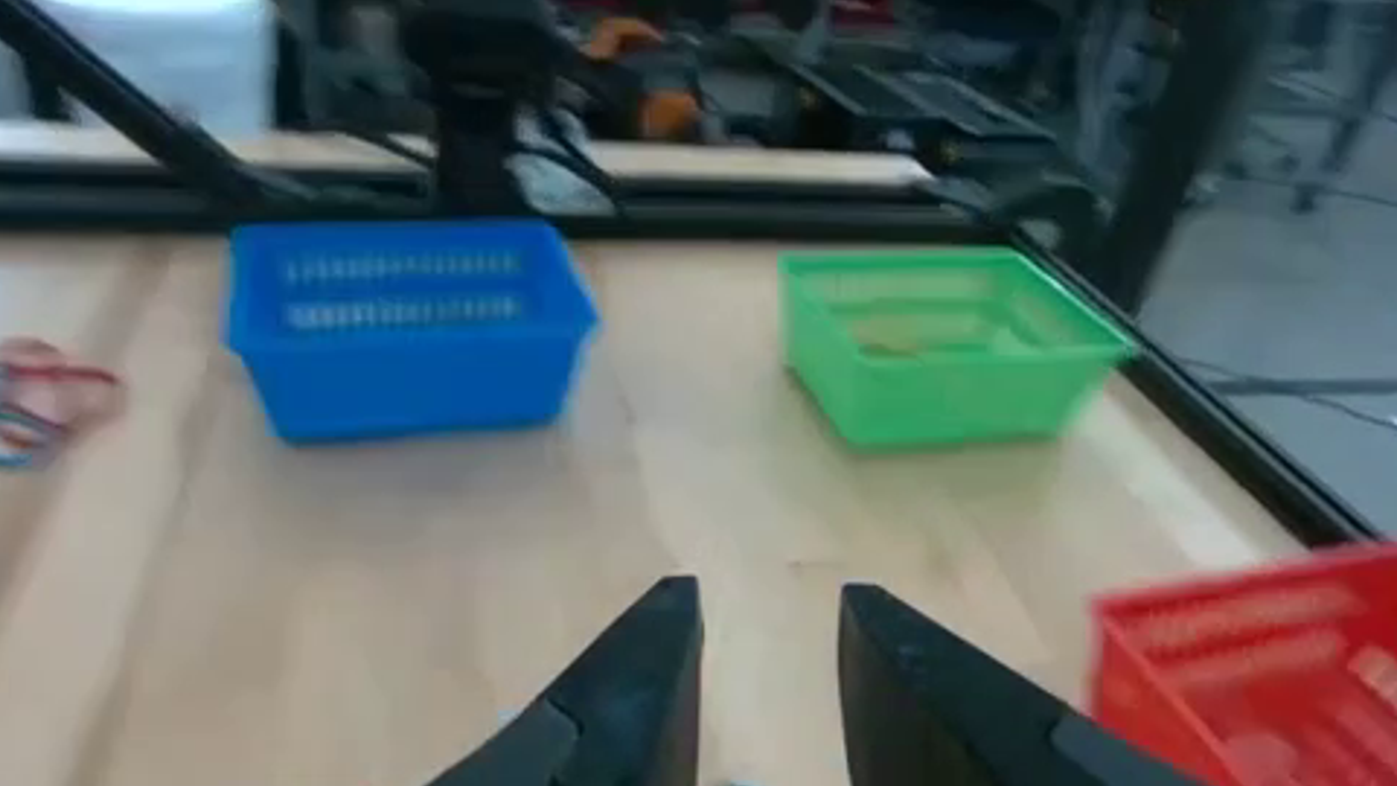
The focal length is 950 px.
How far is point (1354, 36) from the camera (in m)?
3.662
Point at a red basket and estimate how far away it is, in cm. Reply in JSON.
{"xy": [1334, 685], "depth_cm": 35.6}
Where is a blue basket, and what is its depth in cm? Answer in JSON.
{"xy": [356, 286], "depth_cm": 47.6}
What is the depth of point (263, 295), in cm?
43.8
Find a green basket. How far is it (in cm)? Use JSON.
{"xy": [958, 385], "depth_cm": 43.9}
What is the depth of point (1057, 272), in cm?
61.8
